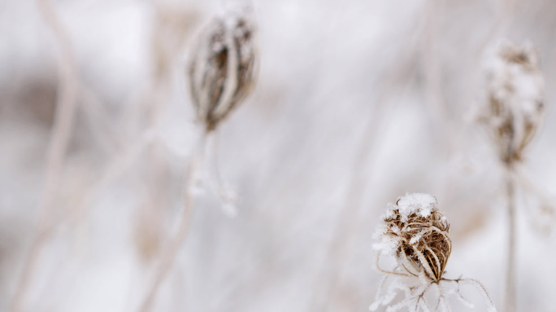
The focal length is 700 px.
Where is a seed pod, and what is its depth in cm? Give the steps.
Position in the image: (222, 66)
Edges: (206, 130), (240, 7)
Apparent size = sqrt((240 - 206)^2 + (130 - 7)^2) = 128 px
Actual size: about 4.4 cm
Depth = focal length * actual size / apparent size = 700 * 4.4 / 128 = 24.1 cm
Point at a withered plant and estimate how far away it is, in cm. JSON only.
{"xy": [511, 143], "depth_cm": 24.7}
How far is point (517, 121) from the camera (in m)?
0.244
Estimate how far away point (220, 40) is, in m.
0.245
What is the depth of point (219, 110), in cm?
24.7
